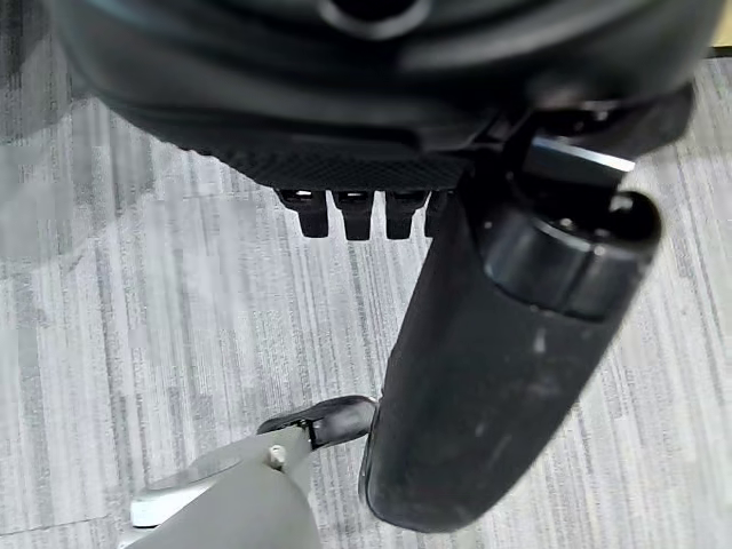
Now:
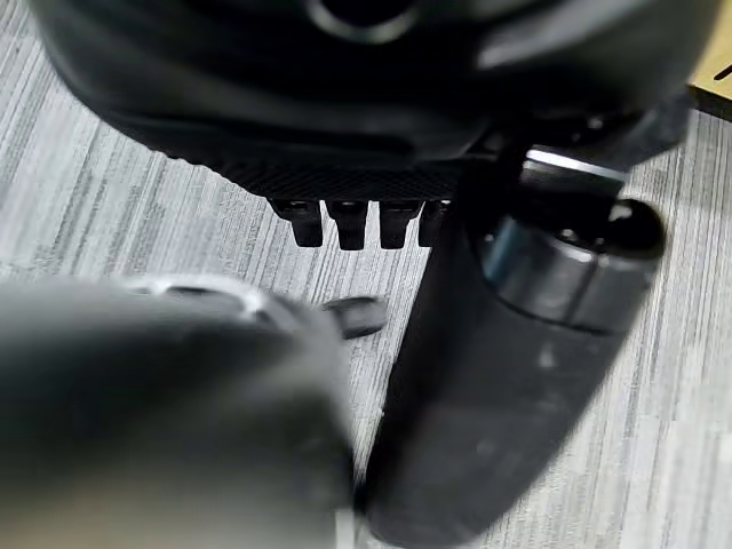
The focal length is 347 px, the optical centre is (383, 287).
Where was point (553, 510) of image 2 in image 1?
[691, 504]
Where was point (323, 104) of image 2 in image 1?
on the gripper
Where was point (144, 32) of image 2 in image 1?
on the gripper
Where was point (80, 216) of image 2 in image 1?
[135, 441]
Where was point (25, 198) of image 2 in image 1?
[72, 448]
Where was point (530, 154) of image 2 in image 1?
moved
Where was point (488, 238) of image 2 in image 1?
on the gripper
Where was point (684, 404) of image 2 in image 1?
out of view
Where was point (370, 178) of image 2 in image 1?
on the gripper
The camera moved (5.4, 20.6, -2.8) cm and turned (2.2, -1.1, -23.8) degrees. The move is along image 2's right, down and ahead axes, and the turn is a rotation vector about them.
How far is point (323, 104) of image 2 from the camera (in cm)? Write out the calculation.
Same point in image 1: it moves with the camera, so can't triangulate
Depth ~ 4.8 cm
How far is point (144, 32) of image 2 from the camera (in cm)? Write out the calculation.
Same point in image 1: it moves with the camera, so can't triangulate
Depth ~ 3.8 cm
